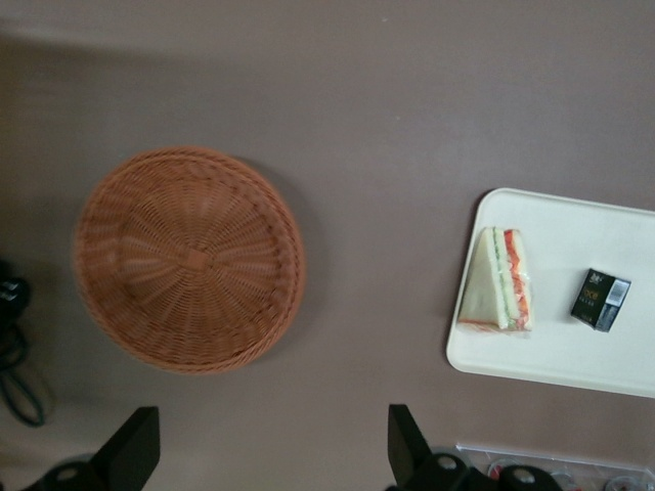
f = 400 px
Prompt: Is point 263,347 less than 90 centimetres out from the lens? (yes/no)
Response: Yes.

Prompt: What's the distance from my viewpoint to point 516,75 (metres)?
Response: 0.507 metres.

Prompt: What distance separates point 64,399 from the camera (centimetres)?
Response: 59.5 centimetres.

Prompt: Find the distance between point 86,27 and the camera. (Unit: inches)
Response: 19.7 inches.

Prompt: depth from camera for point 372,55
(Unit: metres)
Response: 0.504 metres.

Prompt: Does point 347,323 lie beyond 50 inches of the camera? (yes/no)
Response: No.

